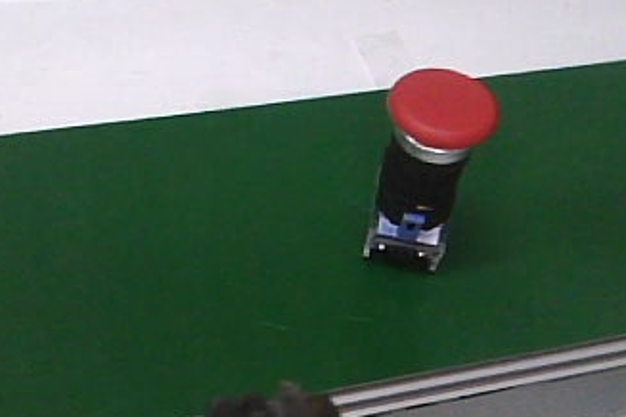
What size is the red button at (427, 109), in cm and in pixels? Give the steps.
Real size ≈ 3.6 cm
Edges: (389, 109), (498, 109)
Apparent size = 498 - 389 = 109 px
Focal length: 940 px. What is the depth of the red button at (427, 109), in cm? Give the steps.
Distance = focal length × real size / apparent size = 940 × 3.6 / 109 = 31.0 cm
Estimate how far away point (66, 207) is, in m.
0.38
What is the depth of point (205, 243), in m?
0.37
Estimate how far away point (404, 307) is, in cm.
35.8
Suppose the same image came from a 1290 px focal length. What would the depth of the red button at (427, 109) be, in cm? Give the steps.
Distance = focal length × real size / apparent size = 1290 × 3.6 / 109 = 42.6 cm
